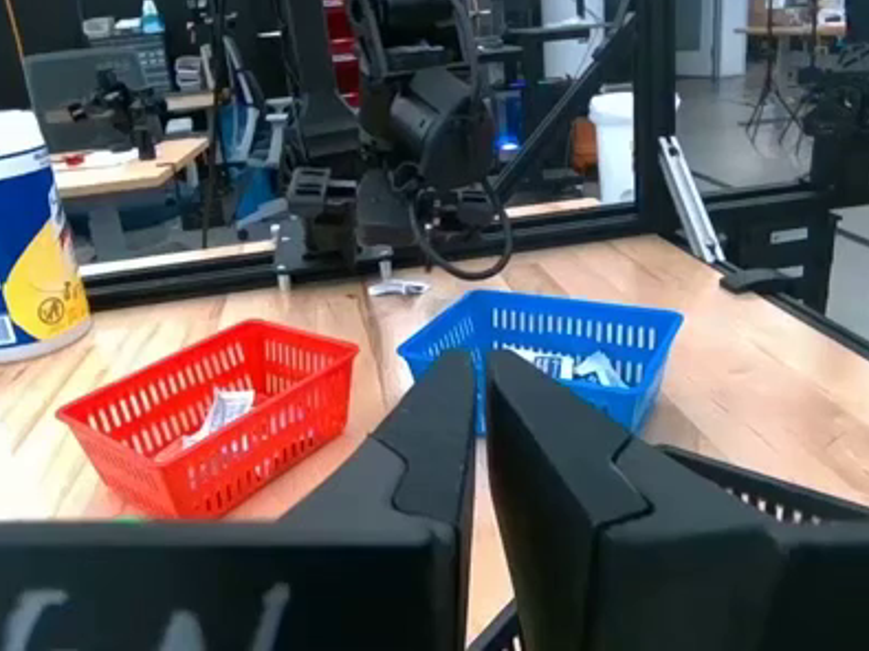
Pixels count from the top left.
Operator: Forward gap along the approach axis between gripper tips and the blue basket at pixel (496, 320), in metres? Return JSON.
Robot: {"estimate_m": 0.376}
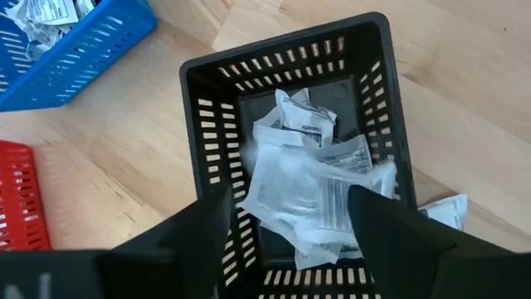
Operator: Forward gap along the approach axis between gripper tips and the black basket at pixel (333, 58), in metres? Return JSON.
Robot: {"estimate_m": 0.071}
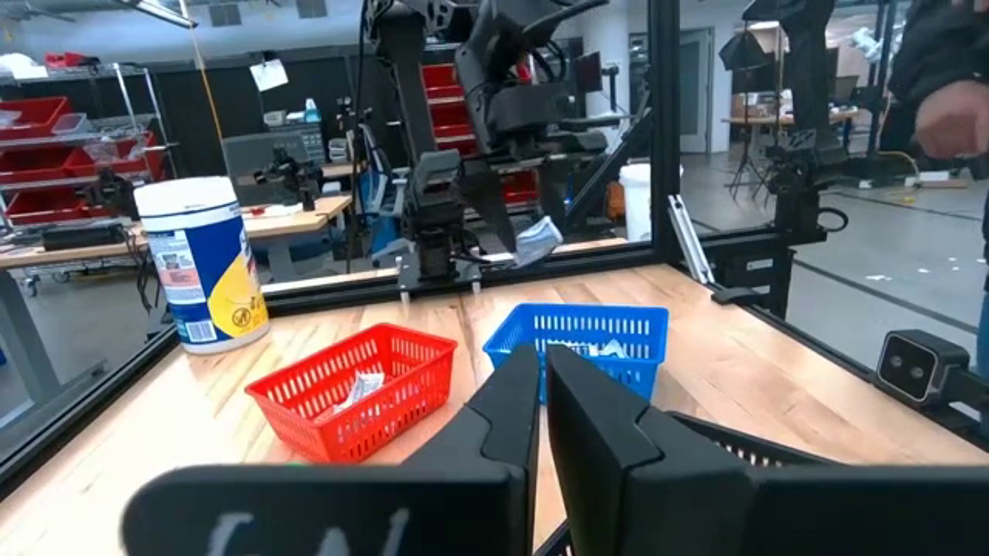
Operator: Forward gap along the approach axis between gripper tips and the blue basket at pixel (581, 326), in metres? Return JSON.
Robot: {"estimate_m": 0.362}
